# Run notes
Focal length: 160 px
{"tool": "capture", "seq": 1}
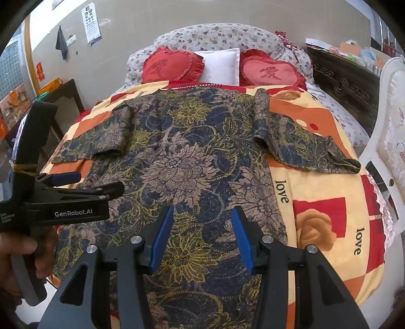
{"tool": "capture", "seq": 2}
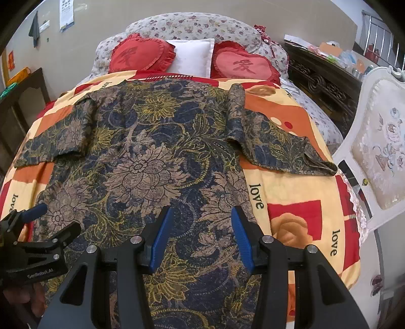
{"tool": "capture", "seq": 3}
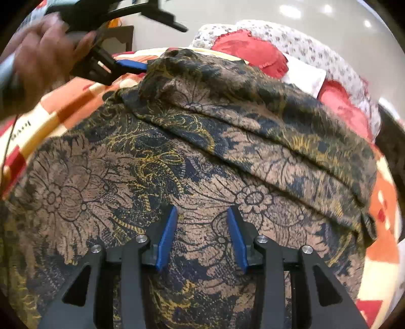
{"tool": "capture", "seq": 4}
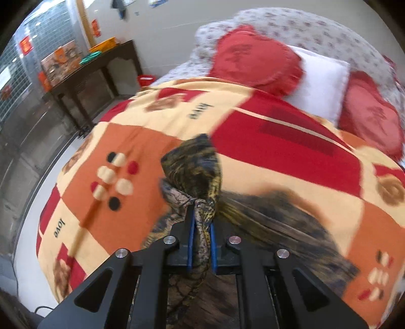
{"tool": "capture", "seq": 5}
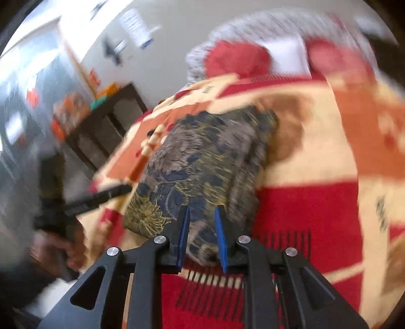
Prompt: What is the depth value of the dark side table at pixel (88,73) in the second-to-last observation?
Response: 97 centimetres

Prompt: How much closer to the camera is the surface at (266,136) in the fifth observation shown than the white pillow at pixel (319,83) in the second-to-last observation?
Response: 14 centimetres

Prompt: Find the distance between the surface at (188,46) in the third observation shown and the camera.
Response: 124 centimetres

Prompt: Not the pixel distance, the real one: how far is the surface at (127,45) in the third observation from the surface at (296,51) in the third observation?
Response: 178 centimetres

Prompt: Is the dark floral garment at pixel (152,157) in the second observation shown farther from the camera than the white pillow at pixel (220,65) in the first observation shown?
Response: no

